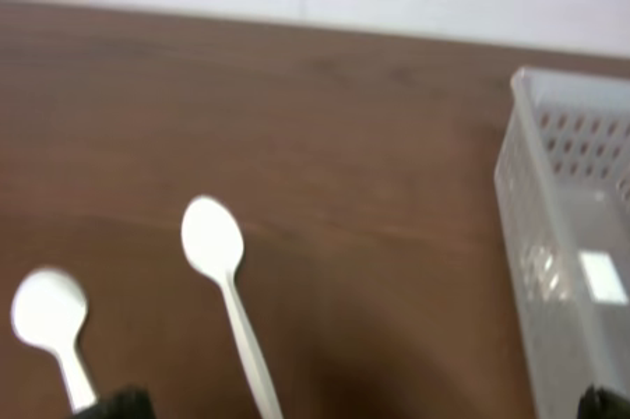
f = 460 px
Q: If you covered the right half of this photo with your hand, would most of the white basket at pixel [629, 193] still be visible?
A: No.
Q: If you kept only the pixel columns with index above width / 2, would the part of the white basket at pixel [629, 193] still be visible?
A: Yes.
